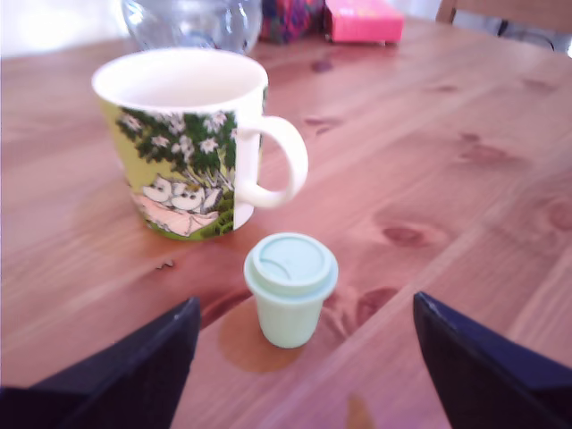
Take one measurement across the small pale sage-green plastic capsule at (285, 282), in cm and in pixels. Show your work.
Actual size: about 4.5 cm
Endpoints: (262, 331), (308, 236)
Apparent size = sqrt((308 - 262)^2 + (331 - 236)^2) = 106 px
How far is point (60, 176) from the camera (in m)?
0.264
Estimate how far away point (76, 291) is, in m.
0.191
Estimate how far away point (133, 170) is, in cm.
19.6
